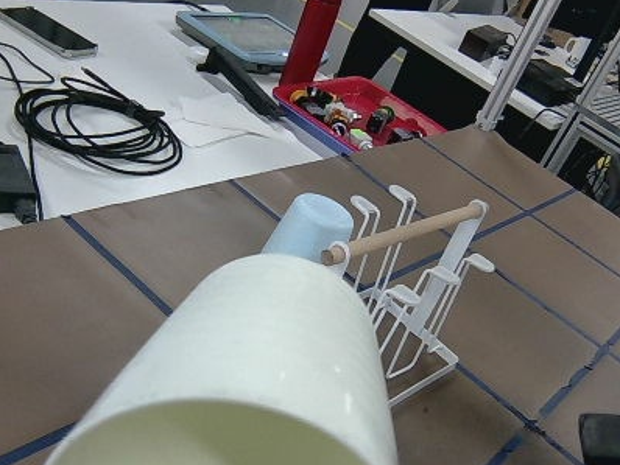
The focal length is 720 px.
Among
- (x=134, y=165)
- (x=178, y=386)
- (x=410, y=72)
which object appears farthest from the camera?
(x=410, y=72)

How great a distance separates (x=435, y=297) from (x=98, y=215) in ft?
1.208

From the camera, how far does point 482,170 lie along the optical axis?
1276mm

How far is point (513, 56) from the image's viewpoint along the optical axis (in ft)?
4.459

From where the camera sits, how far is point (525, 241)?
1.098 metres

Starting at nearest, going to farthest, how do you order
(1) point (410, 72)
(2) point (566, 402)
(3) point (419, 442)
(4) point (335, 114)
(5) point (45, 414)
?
(5) point (45, 414) → (3) point (419, 442) → (2) point (566, 402) → (4) point (335, 114) → (1) point (410, 72)

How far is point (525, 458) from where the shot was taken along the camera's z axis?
69.9cm

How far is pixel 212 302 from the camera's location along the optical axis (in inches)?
6.95

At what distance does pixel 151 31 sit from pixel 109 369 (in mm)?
997

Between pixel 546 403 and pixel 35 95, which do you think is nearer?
pixel 546 403

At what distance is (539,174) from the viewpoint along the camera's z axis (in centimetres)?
136.4

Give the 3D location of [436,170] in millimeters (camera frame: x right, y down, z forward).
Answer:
(213, -104, 1206)

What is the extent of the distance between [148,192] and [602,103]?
4.804 feet

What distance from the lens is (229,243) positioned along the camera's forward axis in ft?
2.722

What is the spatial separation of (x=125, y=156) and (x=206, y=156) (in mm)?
137

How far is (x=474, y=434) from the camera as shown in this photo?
0.702 metres

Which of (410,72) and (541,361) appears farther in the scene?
(410,72)

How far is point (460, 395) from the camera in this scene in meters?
0.745

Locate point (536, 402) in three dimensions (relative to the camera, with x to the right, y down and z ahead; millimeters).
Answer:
(250, 187, 778)

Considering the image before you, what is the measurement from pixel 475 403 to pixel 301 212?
0.963 ft

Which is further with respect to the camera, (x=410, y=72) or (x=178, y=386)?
(x=410, y=72)

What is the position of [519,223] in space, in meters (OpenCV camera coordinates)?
(0.338, -0.015, 1.151)

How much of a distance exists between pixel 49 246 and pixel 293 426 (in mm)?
580
